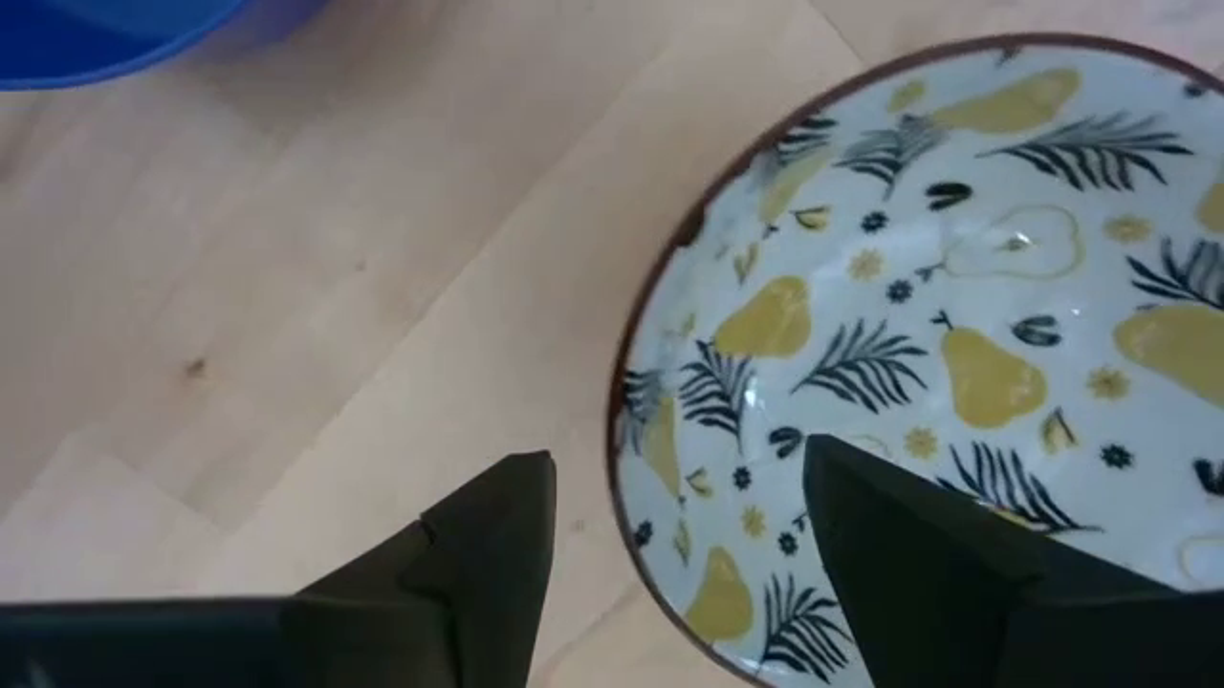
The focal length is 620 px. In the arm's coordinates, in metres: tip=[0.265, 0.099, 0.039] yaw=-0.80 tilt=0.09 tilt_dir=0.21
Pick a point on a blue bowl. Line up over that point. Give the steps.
Blue bowl: pixel (73, 41)
Where the gripper would land: (669, 442)
Error right in the image ≈ -0.116 m
Error up in the image ≈ 0.075 m
Image right, in the arm's axes = (cos(yaw), sin(yaw)) = (cos(-0.80), sin(-0.80)) = (0.697, -0.717)
Image up, in the arm's axes = (-sin(yaw), cos(yaw)) = (0.717, 0.697)
Move = error right × image right + error up × image up = -0.116 × (0.697, -0.717) + 0.075 × (0.717, 0.697) = (-0.027, 0.135) m
Goal = tip + move = (0.265, 0.099) + (-0.027, 0.135) = (0.238, 0.234) m
Distance to move = √((-0.027)² + 0.135²) = 0.138 m
Lined up already (within 0.02 m)? 0.138 ≥ 0.02, so no
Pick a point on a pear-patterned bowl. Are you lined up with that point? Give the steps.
Pear-patterned bowl: pixel (932, 293)
Where the gripper would land: (669, 442)
Error right in the image ≈ 0.059 m
Error up in the image ≈ 0.023 m
Image right, in the arm's axes = (cos(yaw), sin(yaw)) = (cos(-0.80), sin(-0.80)) = (0.697, -0.717)
Image up, in the arm's axes = (-sin(yaw), cos(yaw)) = (0.717, 0.697)
Move = error right × image right + error up × image up = 0.059 × (0.697, -0.717) + 0.023 × (0.717, 0.697) = (0.058, -0.026) m
Goal = tip + move = (0.265, 0.099) + (0.058, -0.026) = (0.323, 0.073) m
Distance to move = √(0.058² + (-0.026)²) = 0.064 m
Lined up (within 0.02 m)? 0.064 ≥ 0.02, so no
